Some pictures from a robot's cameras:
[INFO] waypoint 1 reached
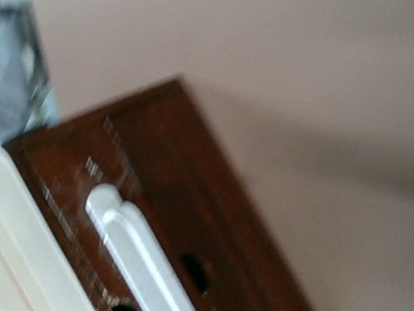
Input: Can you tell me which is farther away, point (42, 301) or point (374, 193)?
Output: The more distant is point (374, 193).
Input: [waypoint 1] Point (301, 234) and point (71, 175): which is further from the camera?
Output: That would be point (301, 234).
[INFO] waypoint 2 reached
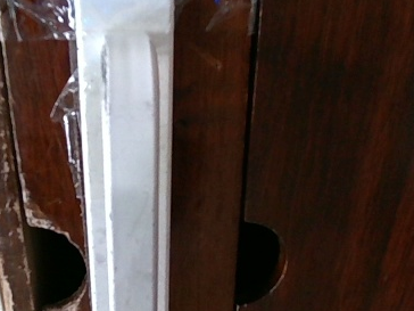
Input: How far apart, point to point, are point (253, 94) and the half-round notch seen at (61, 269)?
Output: Approximately 10.2 cm.
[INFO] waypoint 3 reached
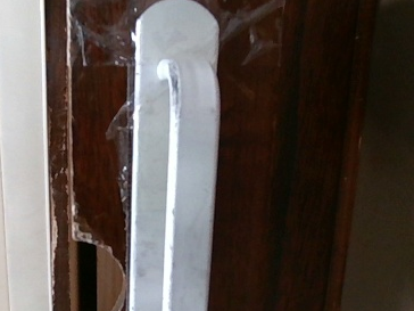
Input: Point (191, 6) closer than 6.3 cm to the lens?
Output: no
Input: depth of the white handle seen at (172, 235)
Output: Around 14.0 cm.
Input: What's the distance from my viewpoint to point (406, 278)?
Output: 27.8 cm from the camera.
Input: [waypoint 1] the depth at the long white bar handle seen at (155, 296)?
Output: Close to 35.6 cm.
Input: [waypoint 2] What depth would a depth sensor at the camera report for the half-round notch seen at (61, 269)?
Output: 17.2 cm from the camera.
